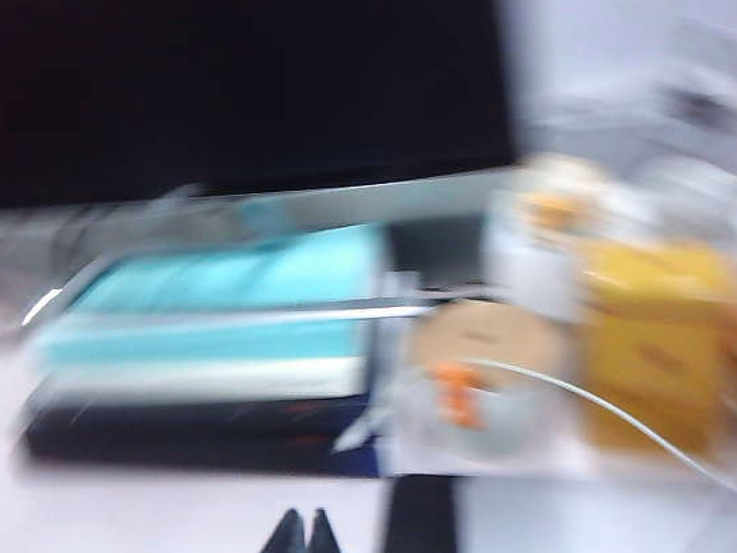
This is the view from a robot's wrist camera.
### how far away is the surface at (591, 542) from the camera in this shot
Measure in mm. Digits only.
349

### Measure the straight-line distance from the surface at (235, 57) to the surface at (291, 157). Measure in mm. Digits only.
76

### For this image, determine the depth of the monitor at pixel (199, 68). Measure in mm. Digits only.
426

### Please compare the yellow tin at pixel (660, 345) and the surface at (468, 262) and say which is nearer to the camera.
yellow tin at pixel (660, 345)

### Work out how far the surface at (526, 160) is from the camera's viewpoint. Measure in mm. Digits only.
432

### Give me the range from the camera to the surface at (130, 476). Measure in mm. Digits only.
464

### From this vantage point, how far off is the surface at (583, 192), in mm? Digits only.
435

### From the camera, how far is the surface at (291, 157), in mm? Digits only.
449

